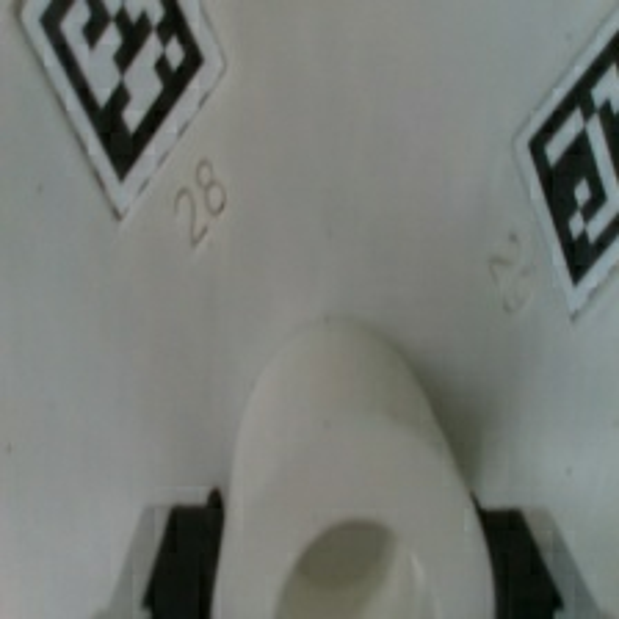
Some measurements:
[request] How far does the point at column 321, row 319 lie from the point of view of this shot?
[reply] The point at column 321, row 319 sits about 8.9 centimeters away.
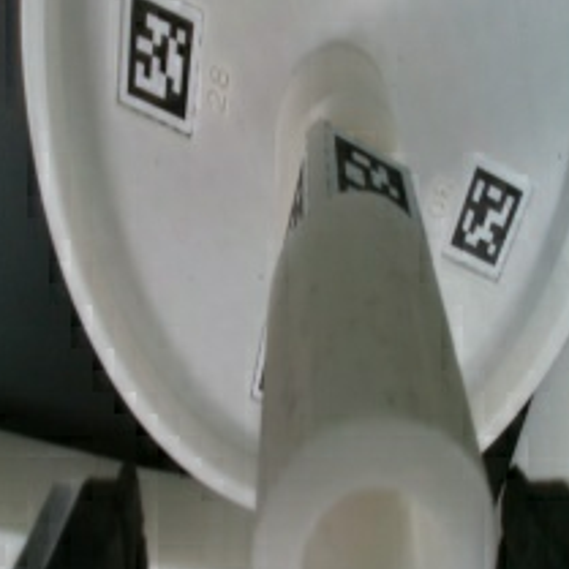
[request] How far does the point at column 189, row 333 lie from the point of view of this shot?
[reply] The point at column 189, row 333 sits about 18.7 centimeters away.
